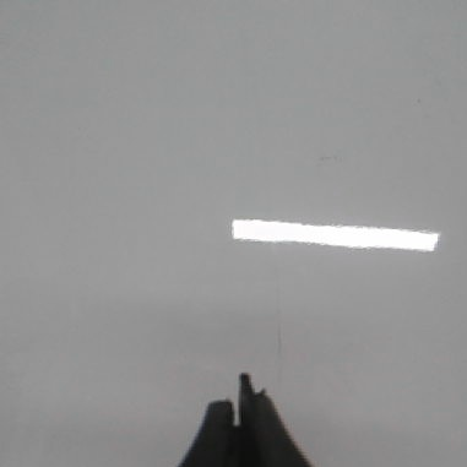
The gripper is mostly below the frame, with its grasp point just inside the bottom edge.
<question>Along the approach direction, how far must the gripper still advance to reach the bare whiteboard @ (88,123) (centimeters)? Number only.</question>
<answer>23.1</answer>
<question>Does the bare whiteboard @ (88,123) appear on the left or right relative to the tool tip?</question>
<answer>left</answer>
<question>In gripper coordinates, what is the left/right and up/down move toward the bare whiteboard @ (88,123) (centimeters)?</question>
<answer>left 8.0, then up 3.6</answer>
